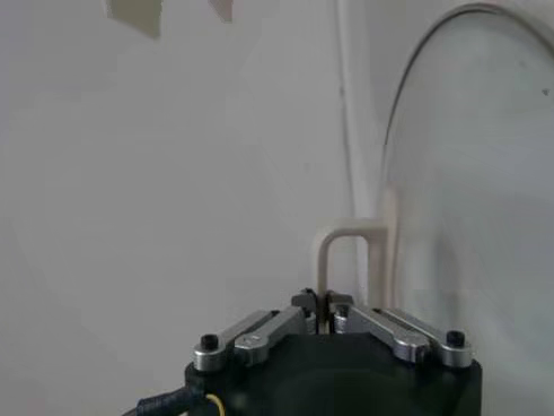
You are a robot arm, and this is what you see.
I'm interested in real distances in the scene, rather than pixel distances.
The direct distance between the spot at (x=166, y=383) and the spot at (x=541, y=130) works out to 71.1 cm.
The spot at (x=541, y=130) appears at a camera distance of 13.4 cm.
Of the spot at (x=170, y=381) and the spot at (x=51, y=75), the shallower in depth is the spot at (x=51, y=75).
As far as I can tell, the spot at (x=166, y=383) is 67.8 cm from the camera.
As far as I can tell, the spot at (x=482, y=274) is 19.0 cm from the camera.
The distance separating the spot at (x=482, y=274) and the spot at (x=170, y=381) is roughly 63.6 cm.
